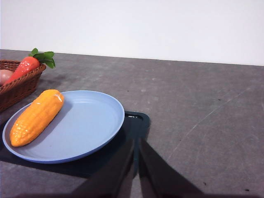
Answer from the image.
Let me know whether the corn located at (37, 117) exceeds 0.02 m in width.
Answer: yes
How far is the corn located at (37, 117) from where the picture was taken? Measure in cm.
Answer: Close to 30.8 cm.
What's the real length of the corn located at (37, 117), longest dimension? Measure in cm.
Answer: Roughly 12.8 cm at its longest.
